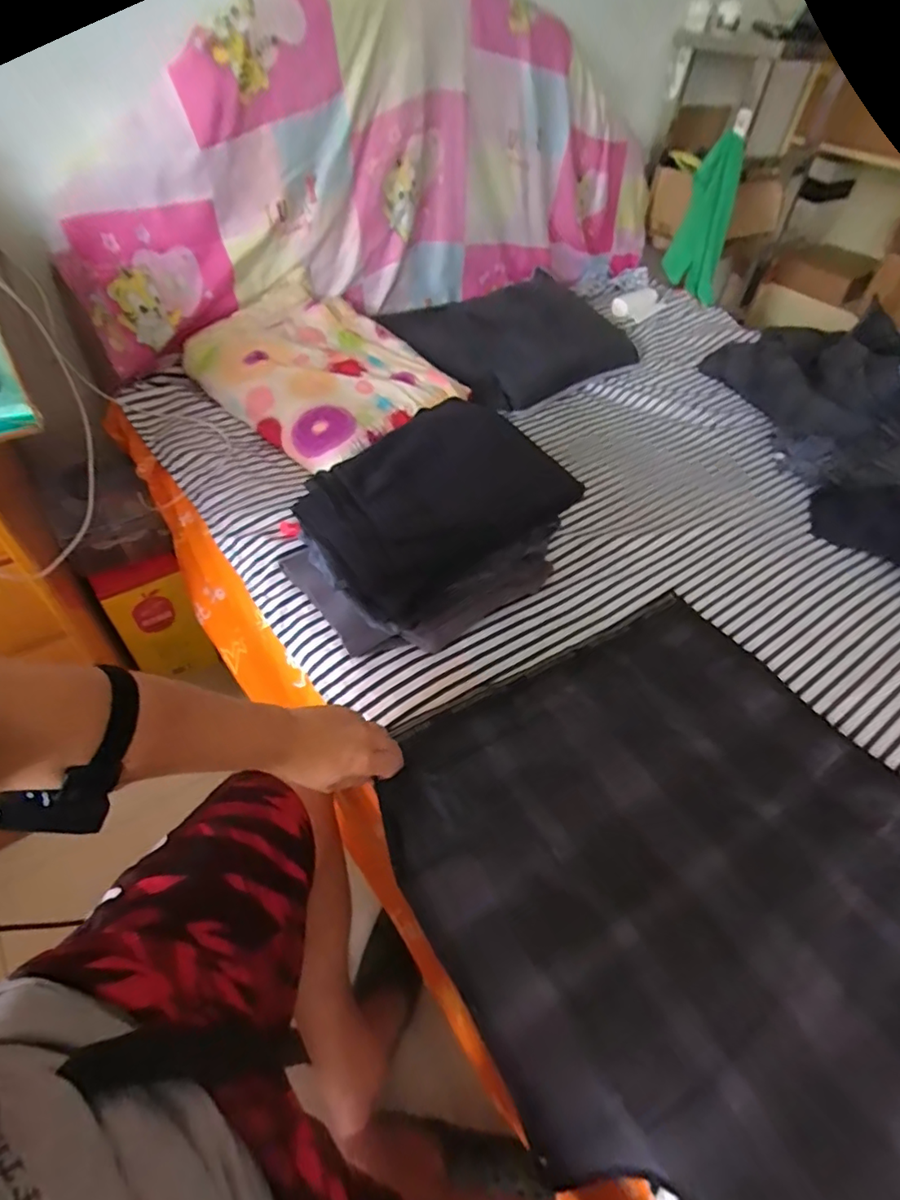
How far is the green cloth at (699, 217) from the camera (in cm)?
150.8
